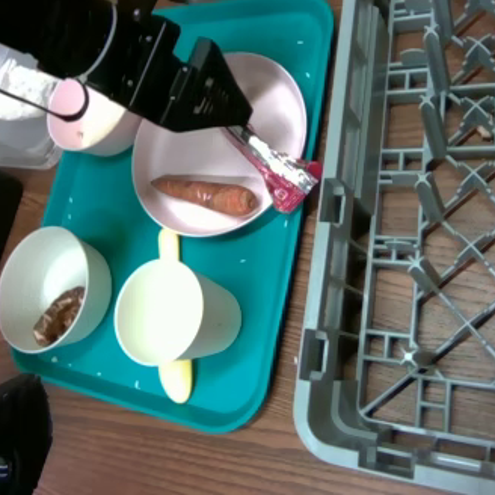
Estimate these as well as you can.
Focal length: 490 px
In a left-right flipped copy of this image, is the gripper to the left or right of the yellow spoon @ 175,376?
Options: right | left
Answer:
left
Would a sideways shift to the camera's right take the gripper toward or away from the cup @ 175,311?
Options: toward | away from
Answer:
away from
